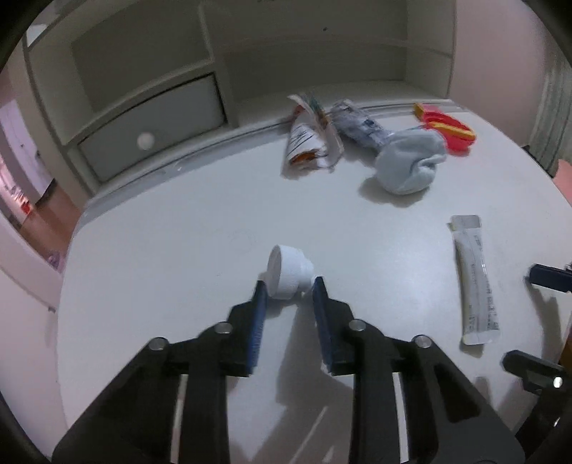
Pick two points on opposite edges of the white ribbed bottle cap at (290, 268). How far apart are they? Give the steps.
True size ≈ 2.8 cm
Edge pixels: (285, 299), (295, 248)
Size in pixels = sqrt((295 - 285)^2 + (299 - 248)^2) = 52 px
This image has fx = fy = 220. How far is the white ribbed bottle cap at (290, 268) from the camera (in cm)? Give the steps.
Distance = focal length * true size / size in pixels = 220 * 2.8 / 52 = 11.8 cm
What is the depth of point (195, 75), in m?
0.201
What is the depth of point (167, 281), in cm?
14.3
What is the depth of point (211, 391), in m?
0.047
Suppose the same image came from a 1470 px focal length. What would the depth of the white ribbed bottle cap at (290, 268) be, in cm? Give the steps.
Distance = focal length * true size / size in pixels = 1470 * 2.8 / 52 = 79.2 cm
